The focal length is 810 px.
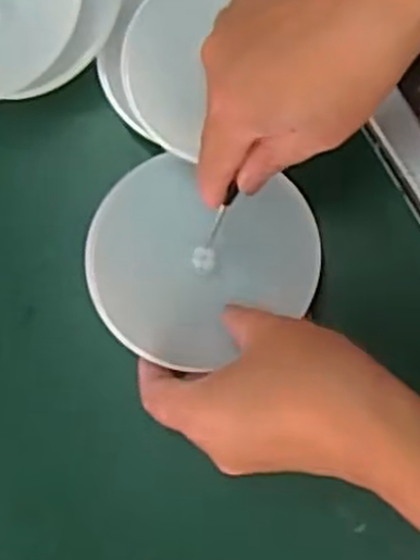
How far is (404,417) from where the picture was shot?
0.30 m

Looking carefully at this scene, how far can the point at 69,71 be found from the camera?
41.3 centimetres

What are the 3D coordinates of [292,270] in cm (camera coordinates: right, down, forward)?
(4.3, -0.6, 42.1)

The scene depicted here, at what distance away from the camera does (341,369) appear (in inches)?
12.53

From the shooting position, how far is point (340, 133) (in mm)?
317

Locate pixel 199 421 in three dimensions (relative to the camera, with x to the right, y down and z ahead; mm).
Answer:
(-4, 56, 344)

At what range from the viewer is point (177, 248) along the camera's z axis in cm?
41.4

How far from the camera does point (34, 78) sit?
41.6 centimetres

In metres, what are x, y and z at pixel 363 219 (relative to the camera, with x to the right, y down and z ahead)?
(0.091, -0.037, 0.476)

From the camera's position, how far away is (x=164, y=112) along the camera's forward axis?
1.322 feet

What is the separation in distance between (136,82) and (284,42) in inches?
5.01

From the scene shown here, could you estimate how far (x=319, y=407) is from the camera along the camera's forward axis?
0.32m

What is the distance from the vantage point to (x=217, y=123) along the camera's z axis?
31.5 centimetres

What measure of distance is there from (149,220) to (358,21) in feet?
0.53

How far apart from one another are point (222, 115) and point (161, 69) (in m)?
0.11

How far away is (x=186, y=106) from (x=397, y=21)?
0.474ft

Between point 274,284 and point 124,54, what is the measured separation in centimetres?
14.1

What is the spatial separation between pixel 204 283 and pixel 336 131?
12.6 cm
